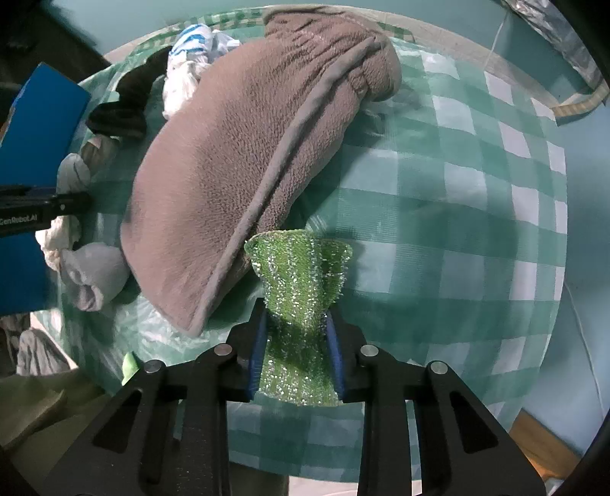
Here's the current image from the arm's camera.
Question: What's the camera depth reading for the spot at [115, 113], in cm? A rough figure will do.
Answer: 12 centimetres.

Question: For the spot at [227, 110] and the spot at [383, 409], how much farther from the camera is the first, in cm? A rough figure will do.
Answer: 4 centimetres.

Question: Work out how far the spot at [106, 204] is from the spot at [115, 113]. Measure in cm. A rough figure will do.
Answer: 8 centimetres.

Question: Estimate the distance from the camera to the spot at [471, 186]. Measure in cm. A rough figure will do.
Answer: 12 centimetres.

